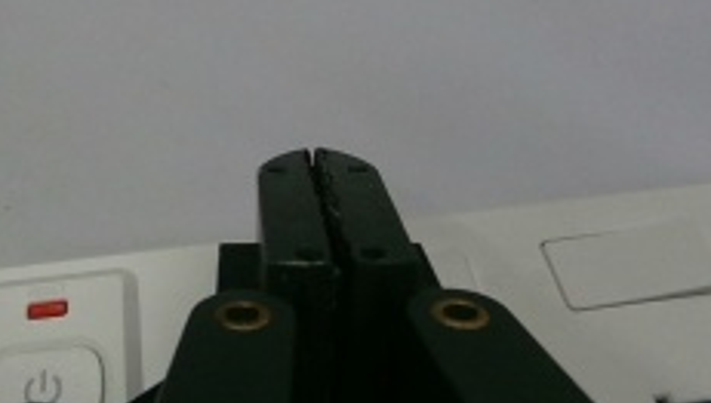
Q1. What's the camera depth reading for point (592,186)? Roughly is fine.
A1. Somewhere near 17 cm.

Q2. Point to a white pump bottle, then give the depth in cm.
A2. I can't see the white pump bottle here.

